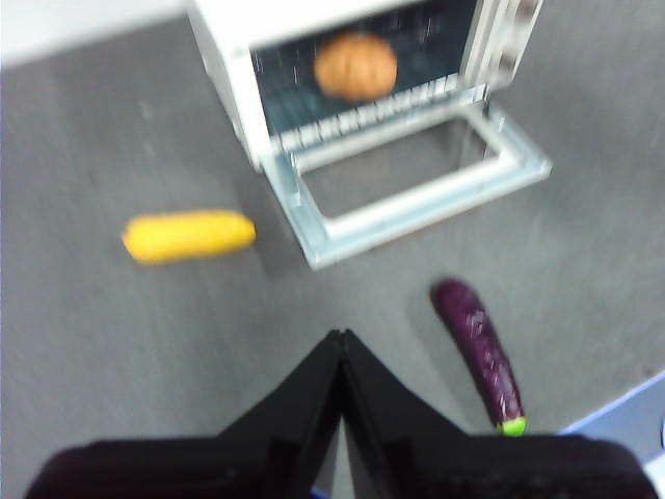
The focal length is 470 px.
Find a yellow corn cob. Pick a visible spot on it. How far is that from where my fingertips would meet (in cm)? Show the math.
Where the fingertips would meet: pixel (344, 363), depth ≈ 12.3 cm
Yellow corn cob: pixel (206, 233), depth ≈ 50.3 cm
Ahead = object depth - fingertip depth = 50.3 - 12.3 = 38.0 cm
Right of the fingertips ≈ -14.4 cm
Down from the fingertips ≈ -4.8 cm
Straight-line distance = √(ahead² + right² + down²) = √(38.0² + (-14.4)² + (-4.8)²) = 40.9 cm
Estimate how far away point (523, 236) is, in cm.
53.4
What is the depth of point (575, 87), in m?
0.642
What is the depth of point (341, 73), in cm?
52.2
